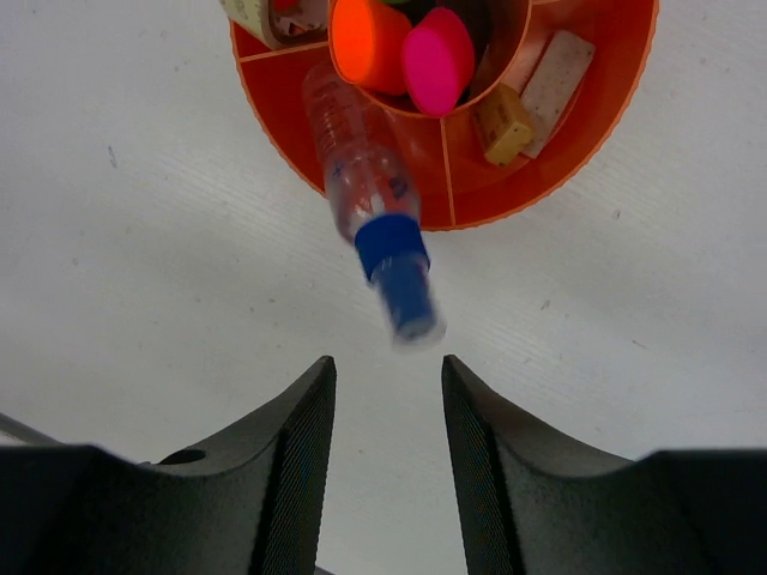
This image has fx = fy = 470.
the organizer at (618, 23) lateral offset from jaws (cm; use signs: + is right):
8.5
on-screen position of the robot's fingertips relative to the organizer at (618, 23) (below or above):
below
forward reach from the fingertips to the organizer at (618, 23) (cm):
10.6
